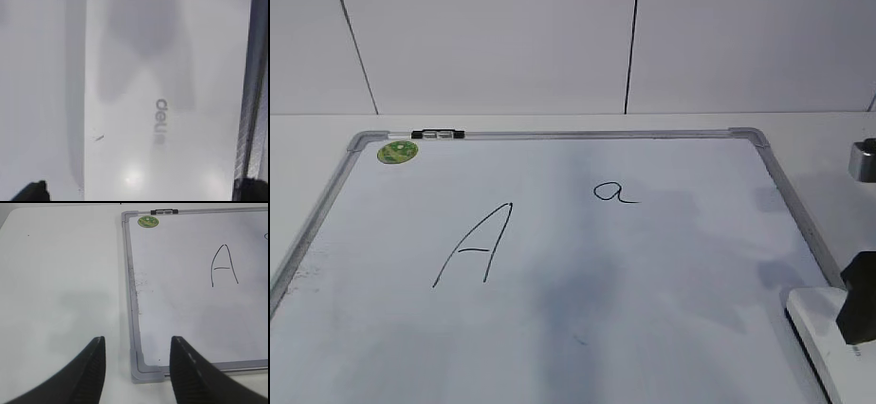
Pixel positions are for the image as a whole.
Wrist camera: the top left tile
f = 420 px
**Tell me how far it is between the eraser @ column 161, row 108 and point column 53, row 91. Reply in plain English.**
It comes to 6.5 cm.

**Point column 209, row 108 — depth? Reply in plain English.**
Depth: 16.1 cm.

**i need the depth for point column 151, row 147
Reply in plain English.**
Close to 16.6 cm.

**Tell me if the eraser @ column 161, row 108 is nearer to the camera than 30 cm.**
yes

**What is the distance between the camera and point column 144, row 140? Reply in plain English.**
Approximately 16.6 cm.

